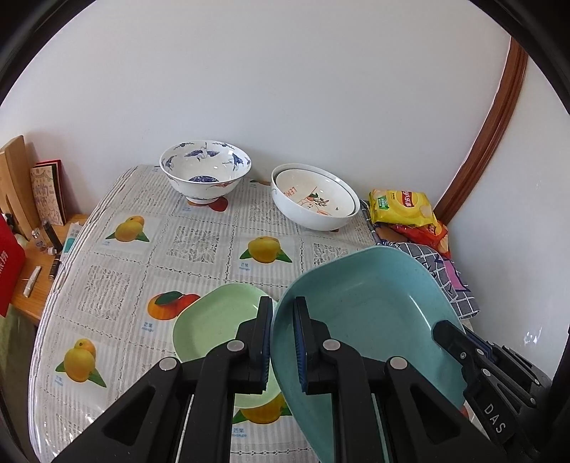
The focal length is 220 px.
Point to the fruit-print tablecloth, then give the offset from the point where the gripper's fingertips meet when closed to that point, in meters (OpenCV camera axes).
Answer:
(192, 245), offset (-0.143, -0.039, 0.205)

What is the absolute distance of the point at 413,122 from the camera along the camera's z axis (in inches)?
16.92

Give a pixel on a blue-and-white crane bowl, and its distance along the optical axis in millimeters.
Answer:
(204,170), 445 millimeters

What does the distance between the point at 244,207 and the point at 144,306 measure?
0.27m

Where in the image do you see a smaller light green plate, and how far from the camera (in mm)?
[214, 327], 250 mm

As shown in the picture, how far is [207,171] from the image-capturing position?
0.45m

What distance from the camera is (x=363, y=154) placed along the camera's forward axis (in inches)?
19.77

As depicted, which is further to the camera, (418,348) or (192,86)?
(192,86)

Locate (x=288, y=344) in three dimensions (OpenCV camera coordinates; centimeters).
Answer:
(0.4, 5.3, 11.3)

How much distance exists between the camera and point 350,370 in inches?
2.52

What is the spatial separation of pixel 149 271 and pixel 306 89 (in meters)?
0.46

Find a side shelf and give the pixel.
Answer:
(32, 256)

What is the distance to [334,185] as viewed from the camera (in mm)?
495

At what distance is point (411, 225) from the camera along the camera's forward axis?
477 millimetres

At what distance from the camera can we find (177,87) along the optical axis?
0.34m

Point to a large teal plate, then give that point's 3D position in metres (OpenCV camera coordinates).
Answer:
(367, 313), at (0.061, 0.046, 0.143)

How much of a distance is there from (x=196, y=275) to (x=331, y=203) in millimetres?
339

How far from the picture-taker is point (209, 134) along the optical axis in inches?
17.05

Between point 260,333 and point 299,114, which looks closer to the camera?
point 260,333

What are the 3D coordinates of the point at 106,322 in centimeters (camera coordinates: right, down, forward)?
(-23.2, 9.8, 21.0)

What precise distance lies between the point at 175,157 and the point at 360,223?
45.0cm
